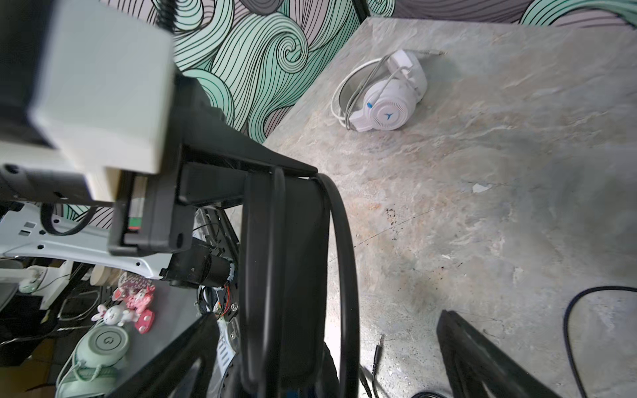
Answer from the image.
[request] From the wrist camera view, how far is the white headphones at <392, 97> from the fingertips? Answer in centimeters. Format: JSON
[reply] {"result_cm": 39.0}
